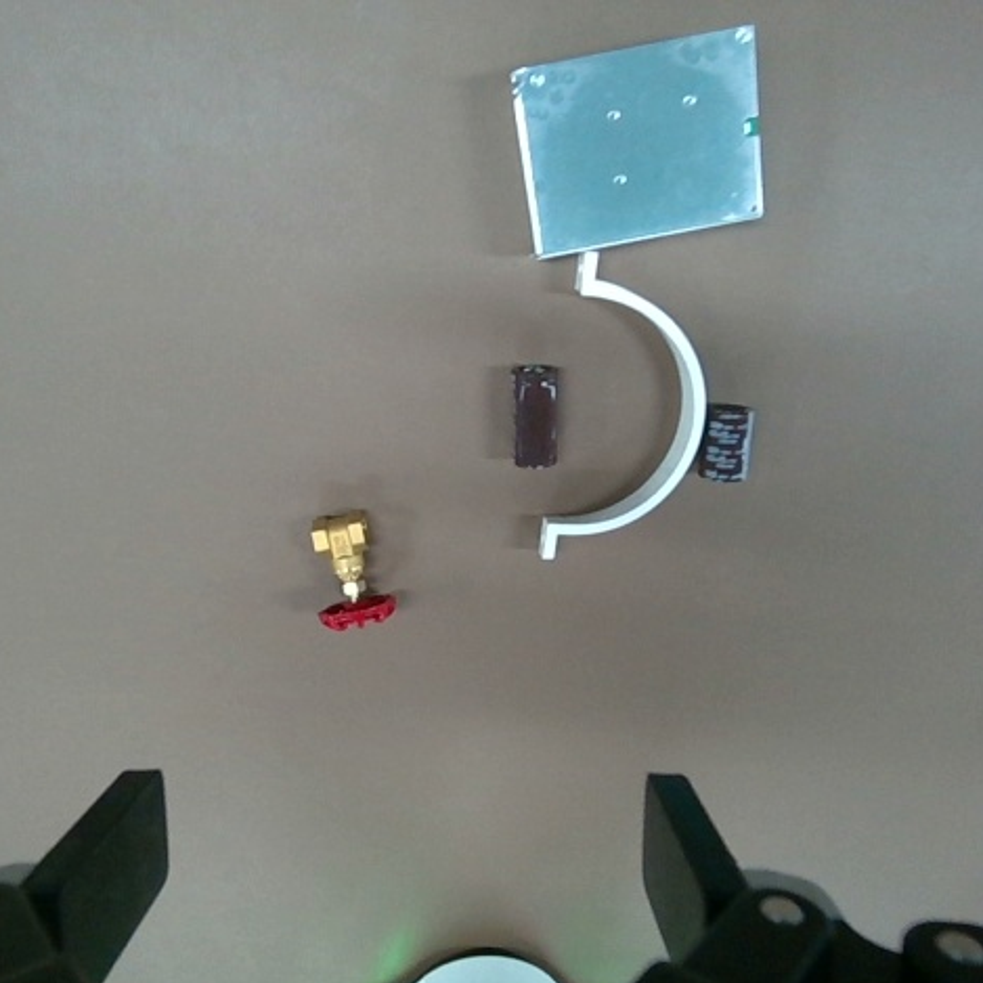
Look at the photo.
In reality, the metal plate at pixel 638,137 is 130 mm wide.
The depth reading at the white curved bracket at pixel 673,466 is 529 mm.
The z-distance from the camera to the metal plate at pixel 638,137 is 440 mm.
